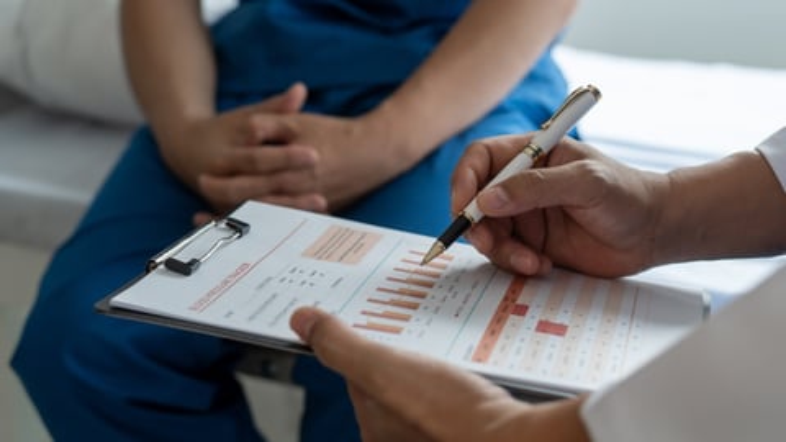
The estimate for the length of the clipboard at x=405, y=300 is 0.30m.
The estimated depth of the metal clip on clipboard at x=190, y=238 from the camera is 0.84m.
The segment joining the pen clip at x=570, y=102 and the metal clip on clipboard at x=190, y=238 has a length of 0.22m.
